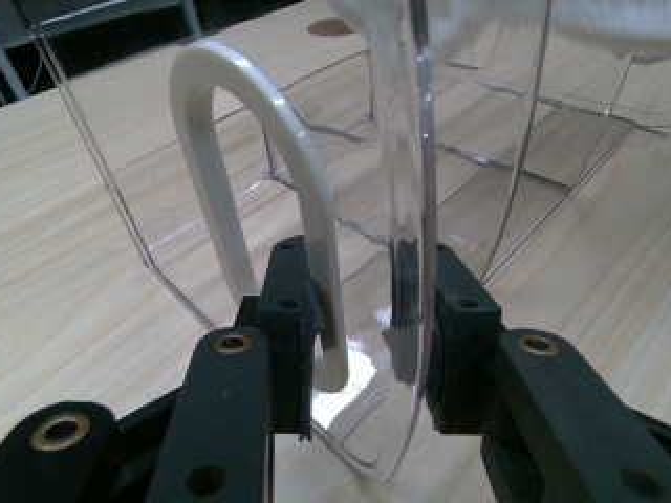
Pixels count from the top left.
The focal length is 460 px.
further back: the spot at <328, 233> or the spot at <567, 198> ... The spot at <567, 198>.
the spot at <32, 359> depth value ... 16.4 centimetres.
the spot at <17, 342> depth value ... 17.0 centimetres.
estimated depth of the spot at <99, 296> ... 18.5 centimetres.
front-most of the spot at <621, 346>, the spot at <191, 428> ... The spot at <191, 428>.
